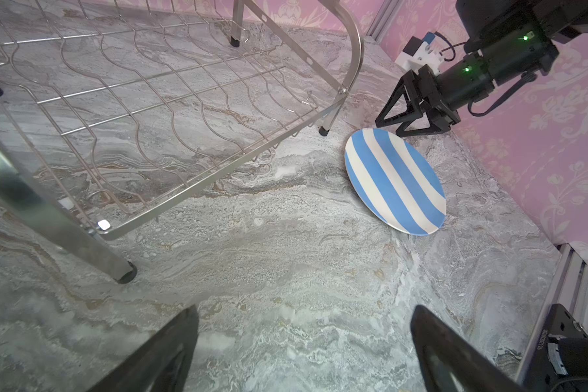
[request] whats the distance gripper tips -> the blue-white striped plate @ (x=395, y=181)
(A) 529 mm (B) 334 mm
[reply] B
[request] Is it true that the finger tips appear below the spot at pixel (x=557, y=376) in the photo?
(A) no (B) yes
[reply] A
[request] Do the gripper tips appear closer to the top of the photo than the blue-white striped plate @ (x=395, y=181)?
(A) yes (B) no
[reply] B
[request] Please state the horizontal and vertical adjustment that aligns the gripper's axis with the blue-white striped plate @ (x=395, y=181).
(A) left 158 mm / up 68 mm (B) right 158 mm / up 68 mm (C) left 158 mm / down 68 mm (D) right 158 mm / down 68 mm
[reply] D
